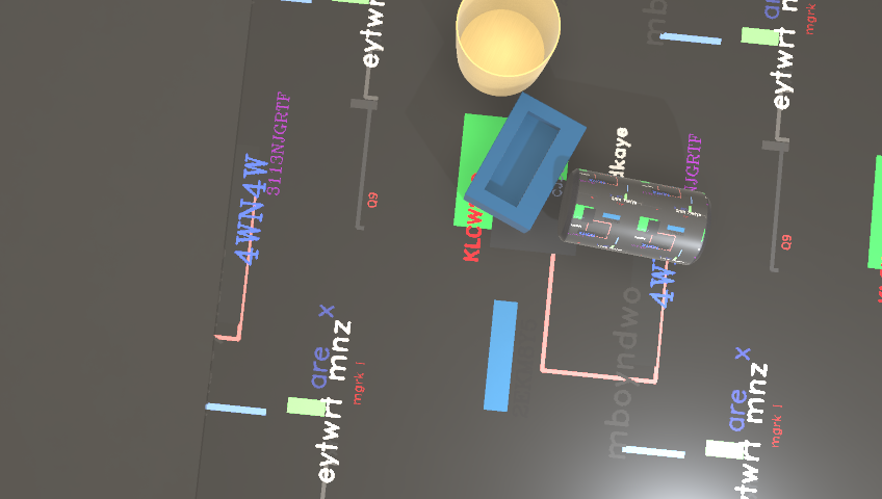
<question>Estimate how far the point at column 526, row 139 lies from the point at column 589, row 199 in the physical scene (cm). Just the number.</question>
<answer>8.1</answer>
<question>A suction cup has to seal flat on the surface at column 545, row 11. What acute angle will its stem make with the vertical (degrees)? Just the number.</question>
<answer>88</answer>
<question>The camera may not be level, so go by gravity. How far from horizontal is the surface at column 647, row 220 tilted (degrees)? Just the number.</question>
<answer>9</answer>
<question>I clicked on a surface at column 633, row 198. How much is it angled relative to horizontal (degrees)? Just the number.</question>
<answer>23</answer>
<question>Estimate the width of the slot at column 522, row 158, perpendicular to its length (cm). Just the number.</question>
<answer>3.3</answer>
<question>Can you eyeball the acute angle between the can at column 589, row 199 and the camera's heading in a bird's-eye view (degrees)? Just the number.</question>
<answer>82</answer>
